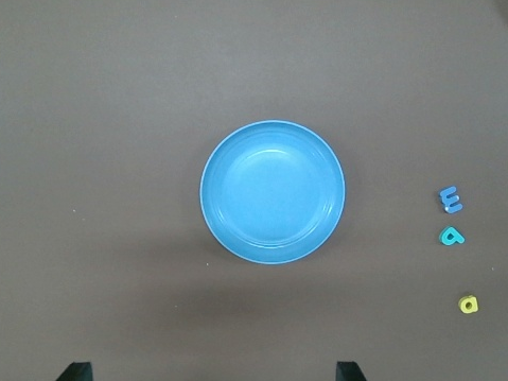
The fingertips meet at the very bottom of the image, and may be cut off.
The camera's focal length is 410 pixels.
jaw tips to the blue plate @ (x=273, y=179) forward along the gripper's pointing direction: 17 in
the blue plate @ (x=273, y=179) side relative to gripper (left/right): right
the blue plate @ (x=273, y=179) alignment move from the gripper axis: right: 2 in, then up: 3 in
